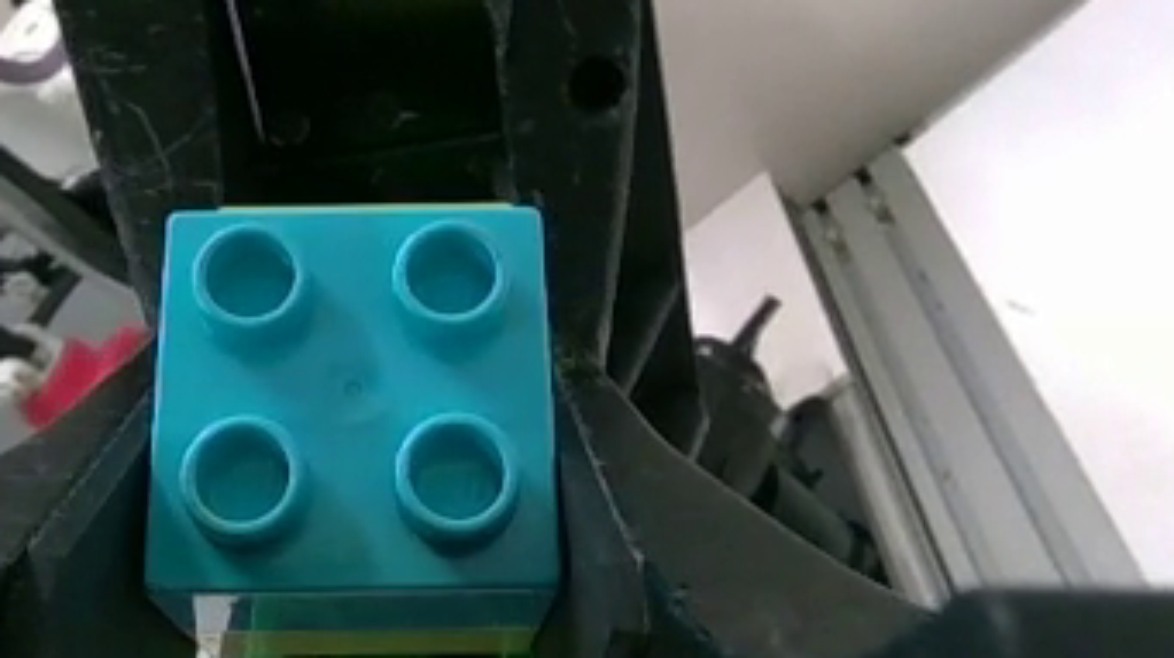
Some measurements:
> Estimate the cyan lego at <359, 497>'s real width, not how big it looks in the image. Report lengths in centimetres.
3.1 centimetres
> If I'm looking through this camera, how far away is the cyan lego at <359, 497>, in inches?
4.2 inches
